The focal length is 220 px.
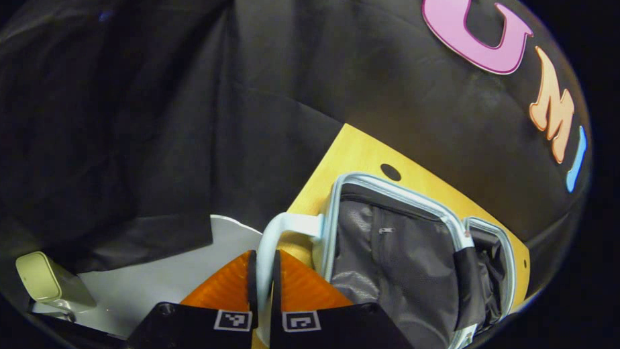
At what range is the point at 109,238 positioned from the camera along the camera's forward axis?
1.388ft

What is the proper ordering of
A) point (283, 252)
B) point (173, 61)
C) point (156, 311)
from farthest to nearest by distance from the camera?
point (173, 61), point (283, 252), point (156, 311)

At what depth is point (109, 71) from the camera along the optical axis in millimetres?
212

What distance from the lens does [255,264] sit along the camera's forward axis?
117 mm

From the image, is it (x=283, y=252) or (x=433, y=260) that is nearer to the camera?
(x=283, y=252)

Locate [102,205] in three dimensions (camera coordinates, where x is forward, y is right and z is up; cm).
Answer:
(34.9, -51.7, -10.4)

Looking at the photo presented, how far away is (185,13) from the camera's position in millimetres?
263

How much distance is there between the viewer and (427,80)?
1.324 ft

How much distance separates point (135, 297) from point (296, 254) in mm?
771

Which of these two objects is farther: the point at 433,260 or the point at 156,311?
the point at 433,260

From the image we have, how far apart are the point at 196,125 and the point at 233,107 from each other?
4.80 inches

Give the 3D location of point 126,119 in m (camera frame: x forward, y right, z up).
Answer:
(0.311, -0.375, 0.130)

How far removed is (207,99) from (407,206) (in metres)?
0.518

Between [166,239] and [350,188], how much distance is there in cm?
68.8

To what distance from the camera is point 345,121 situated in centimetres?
55.5

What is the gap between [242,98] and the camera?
0.531 meters

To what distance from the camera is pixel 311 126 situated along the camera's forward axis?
0.584 meters

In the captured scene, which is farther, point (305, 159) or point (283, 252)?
point (305, 159)

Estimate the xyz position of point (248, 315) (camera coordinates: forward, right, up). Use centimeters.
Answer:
(6.4, -2.0, -6.3)

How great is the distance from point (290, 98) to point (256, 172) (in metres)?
0.301

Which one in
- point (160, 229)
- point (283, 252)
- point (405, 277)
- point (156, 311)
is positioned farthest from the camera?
point (160, 229)

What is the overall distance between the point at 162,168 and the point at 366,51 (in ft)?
2.037

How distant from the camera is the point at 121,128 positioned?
0.311 meters
